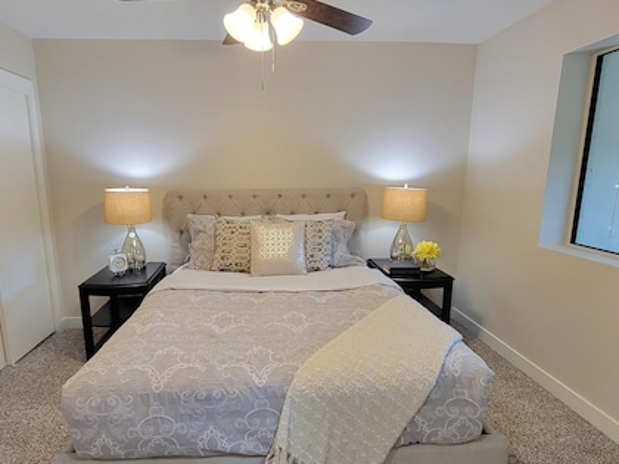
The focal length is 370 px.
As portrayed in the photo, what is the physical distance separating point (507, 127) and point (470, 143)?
468mm

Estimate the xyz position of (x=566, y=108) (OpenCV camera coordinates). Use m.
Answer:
(1.62, -0.78, 2.52)

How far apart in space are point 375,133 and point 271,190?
3.39 feet

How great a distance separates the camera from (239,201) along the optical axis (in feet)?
10.4

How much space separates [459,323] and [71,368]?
3.24 m

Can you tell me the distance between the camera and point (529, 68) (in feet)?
8.93

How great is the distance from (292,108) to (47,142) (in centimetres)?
206

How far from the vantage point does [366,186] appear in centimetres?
339

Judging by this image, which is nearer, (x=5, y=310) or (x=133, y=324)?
(x=133, y=324)

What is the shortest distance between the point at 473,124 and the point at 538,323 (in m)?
1.72

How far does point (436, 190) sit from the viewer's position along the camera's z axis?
348cm

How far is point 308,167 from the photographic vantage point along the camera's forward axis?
3.28 m

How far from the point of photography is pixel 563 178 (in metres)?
2.60

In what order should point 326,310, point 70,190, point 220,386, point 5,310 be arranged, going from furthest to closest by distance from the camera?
1. point 70,190
2. point 5,310
3. point 326,310
4. point 220,386

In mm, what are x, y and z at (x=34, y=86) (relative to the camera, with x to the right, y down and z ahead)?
(-2205, -1164, 2796)

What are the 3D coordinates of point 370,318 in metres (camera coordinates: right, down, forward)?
(0.30, 0.44, 1.88)

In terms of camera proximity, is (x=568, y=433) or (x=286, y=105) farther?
(x=286, y=105)

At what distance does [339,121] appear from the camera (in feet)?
10.7

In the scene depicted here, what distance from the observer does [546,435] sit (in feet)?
6.88

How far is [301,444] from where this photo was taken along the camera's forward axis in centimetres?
135

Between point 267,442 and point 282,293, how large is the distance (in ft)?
3.29

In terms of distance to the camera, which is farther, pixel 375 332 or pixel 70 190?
pixel 70 190

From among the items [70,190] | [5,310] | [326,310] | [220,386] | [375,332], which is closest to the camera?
[220,386]
